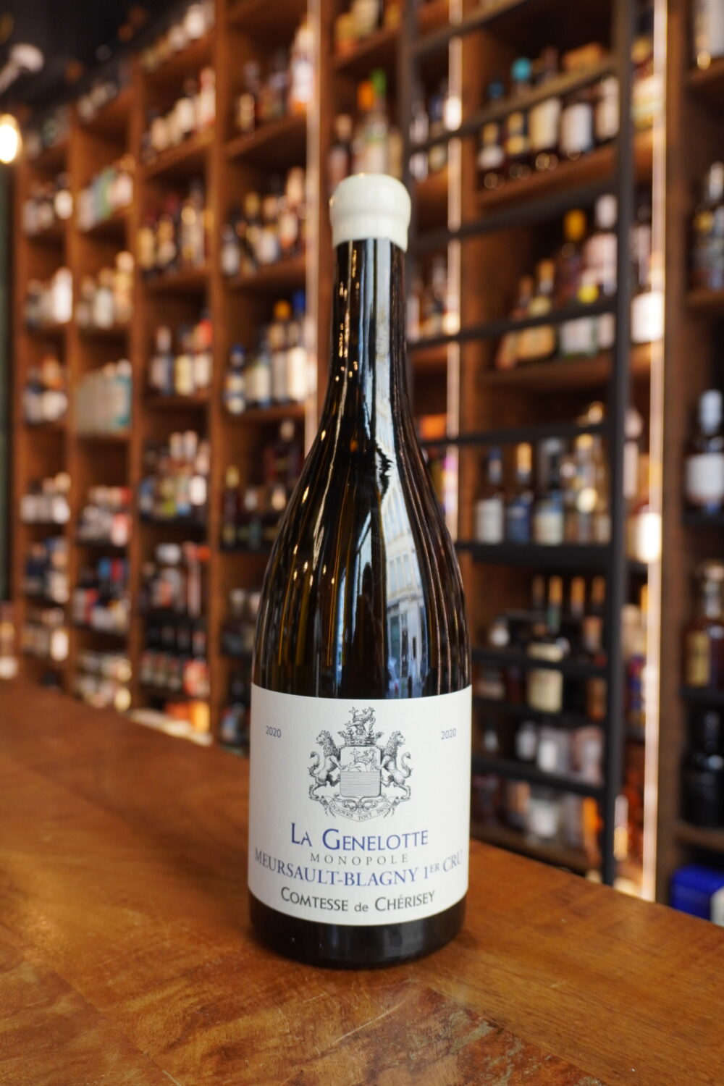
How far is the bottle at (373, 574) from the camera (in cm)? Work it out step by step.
Edge pixels: (359, 176), (359, 967)
True size ~ 31.0 cm
Apparent size = 967 - 176 = 791 px
Focal length ~ 840 px
Distance from the camera = focal length * true size / apparent size = 840 * 31.0 / 791 = 32.9 cm
